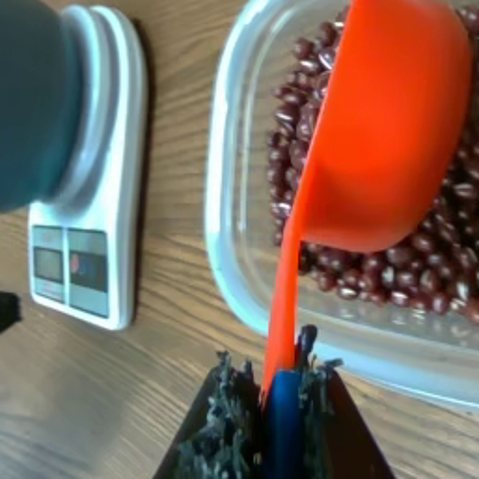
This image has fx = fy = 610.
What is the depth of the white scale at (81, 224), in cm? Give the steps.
Real span ≈ 21.1 cm
Edge pixels: (77, 317), (97, 7)
Span in pixels = √((97 − 77)² + (317 − 7)²) = 311 px
Depth = focal length × real span / span in pixels = 610 × 21.1 / 311 = 41.4 cm
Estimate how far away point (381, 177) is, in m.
0.131
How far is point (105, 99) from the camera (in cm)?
37.7
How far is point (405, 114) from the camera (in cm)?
13.0
